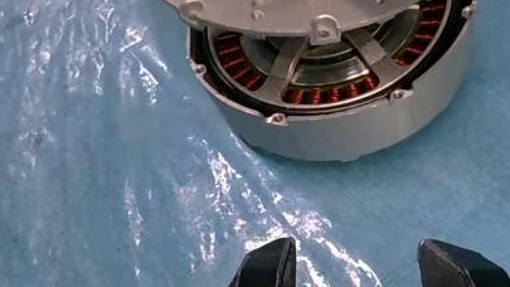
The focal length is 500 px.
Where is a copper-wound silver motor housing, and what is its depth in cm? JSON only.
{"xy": [329, 18], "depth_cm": 12.1}
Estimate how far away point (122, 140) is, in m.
0.182
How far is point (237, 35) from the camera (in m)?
0.151
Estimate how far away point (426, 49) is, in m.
0.135
